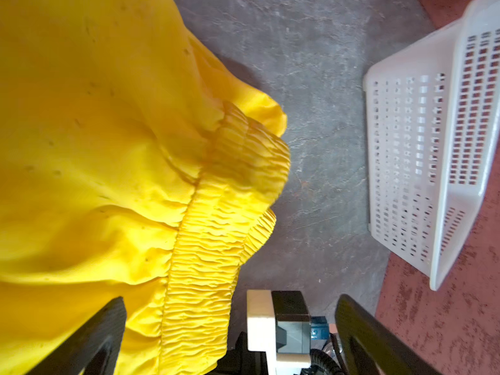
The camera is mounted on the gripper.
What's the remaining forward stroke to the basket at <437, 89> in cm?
around 17.8 cm

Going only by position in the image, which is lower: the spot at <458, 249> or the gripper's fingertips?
the gripper's fingertips

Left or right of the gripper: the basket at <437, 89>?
right

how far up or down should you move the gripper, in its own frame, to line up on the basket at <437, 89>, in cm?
up 7.1 cm

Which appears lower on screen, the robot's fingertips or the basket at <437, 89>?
the robot's fingertips

